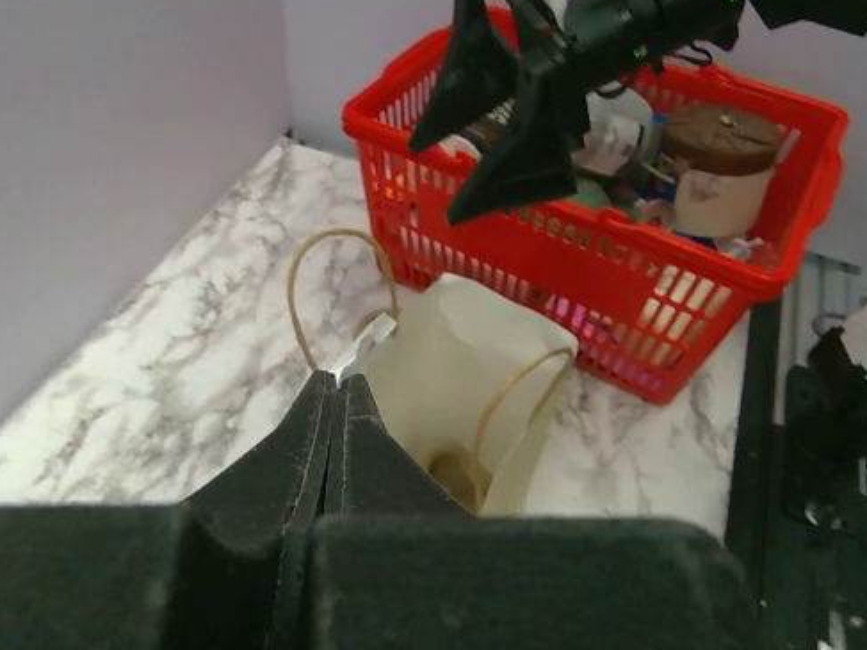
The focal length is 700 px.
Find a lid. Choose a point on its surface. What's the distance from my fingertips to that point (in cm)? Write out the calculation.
Where the fingertips would meet: at (337, 390), depth ≈ 14.9 cm
Lid: at (721, 141), depth ≈ 71.1 cm
Ahead = object depth − fingertip depth = 71.1 − 14.9 = 56.2 cm
Right of the fingertips ≈ 37.0 cm
Down from the fingertips ≈ -18.4 cm
Straight-line distance = √(ahead² + right² + down²) = √(56.2² + 37.0² + (-18.4)²) = 69.8 cm
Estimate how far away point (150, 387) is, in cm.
77.2
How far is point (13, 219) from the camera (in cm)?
66.8
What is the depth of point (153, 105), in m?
0.81
